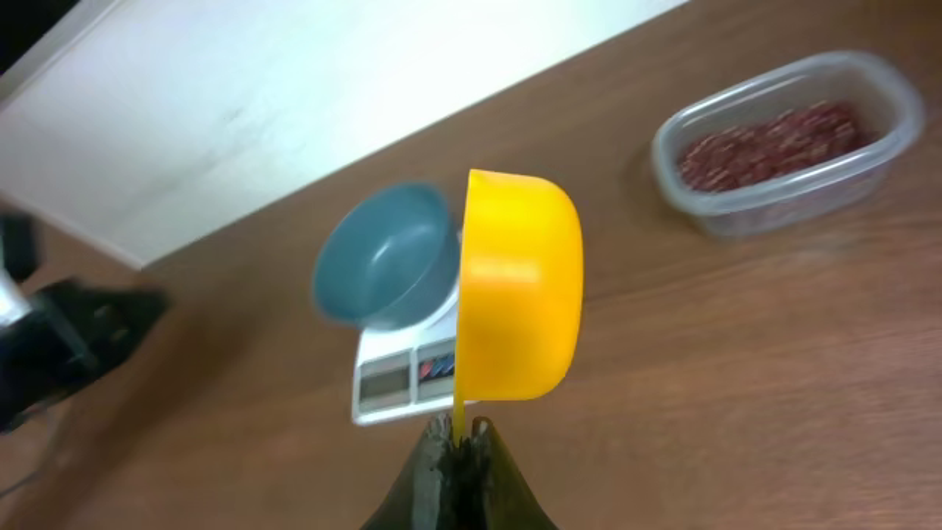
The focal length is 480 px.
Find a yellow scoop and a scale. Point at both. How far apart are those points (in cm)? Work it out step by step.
Yellow scoop: pixel (521, 236), depth ≈ 10.1 cm
Scale: pixel (404, 370), depth ≈ 48.4 cm
Offset across the image ≈ 13.6 cm
Depth offset = 48.4 − 10.1 = 38.3 cm
Total distance = √(offset across the image² + depth offset²) = √(13.6² + 38.3²) = 40.6 cm
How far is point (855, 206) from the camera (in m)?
0.37
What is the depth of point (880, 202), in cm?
36.3
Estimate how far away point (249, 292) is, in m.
0.77
